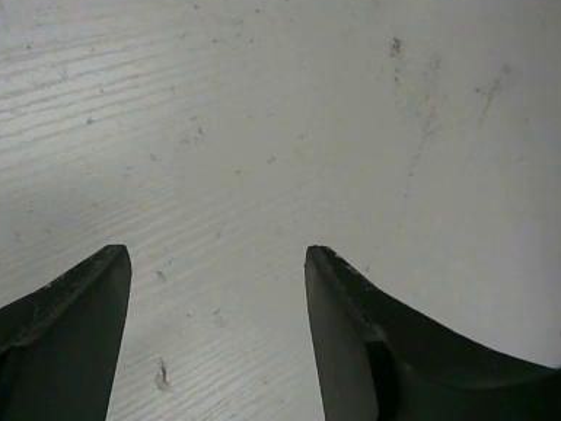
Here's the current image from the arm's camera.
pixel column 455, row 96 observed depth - 32.2 cm
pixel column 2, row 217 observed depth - 17.2 cm
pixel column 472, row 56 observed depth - 33.7 cm
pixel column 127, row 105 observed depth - 20.1 cm
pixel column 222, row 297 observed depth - 21.8 cm
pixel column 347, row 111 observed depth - 26.9 cm
